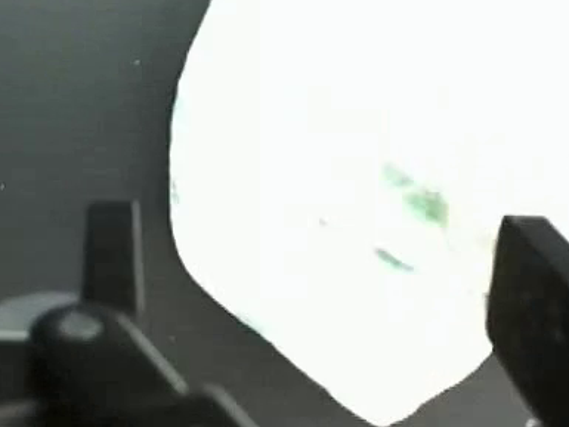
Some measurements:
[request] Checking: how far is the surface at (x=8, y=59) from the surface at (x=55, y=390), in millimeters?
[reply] approximately 276 millimeters
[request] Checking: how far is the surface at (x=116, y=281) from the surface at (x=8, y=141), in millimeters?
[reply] approximately 257 millimeters
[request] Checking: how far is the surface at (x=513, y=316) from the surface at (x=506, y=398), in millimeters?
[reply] approximately 265 millimeters
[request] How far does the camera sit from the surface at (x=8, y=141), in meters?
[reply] approximately 0.379 meters
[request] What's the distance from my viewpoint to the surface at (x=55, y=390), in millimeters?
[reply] approximately 113 millimeters
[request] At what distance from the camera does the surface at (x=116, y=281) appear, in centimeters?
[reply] approximately 13.7 centimeters
